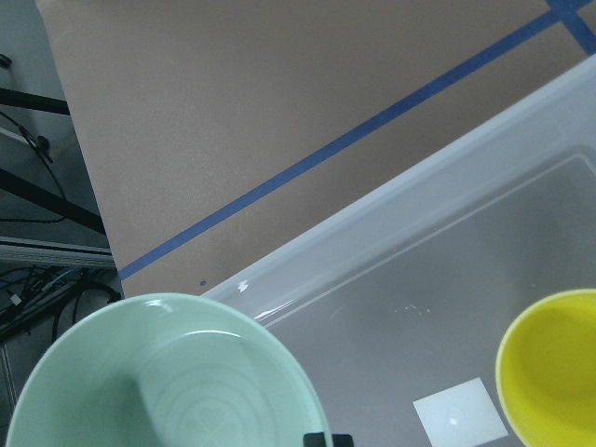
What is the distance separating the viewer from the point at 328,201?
31.8cm

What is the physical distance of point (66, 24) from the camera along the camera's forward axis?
45.7cm

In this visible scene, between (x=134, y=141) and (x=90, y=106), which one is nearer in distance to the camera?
(x=134, y=141)

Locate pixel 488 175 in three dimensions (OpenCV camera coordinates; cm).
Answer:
(12.2, -3.2, 27.7)

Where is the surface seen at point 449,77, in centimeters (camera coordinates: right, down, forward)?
(10.3, -10.2, 29.7)

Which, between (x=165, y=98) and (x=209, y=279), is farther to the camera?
(x=165, y=98)

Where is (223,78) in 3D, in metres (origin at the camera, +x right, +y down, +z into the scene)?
(-0.063, -0.125, 0.368)

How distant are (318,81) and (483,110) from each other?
123 millimetres

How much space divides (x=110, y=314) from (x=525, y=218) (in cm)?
23.8

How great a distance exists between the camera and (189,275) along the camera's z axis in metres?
0.356

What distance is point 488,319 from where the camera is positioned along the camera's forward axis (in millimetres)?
267

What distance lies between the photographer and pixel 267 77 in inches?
13.86

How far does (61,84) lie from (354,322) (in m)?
0.384

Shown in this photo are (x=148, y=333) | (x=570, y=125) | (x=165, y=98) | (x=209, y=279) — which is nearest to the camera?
(x=148, y=333)

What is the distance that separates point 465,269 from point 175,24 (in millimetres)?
329

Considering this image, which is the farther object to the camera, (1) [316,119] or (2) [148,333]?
(1) [316,119]

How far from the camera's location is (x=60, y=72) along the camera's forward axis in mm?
450

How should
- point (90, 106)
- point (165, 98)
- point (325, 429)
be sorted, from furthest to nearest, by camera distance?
point (90, 106) > point (165, 98) > point (325, 429)

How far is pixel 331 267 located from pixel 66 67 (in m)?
0.356

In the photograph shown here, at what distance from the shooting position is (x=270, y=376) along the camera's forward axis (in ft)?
0.604

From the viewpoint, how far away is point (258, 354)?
0.610 ft

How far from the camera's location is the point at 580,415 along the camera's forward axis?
23.9 centimetres

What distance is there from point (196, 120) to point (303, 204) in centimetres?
12.7
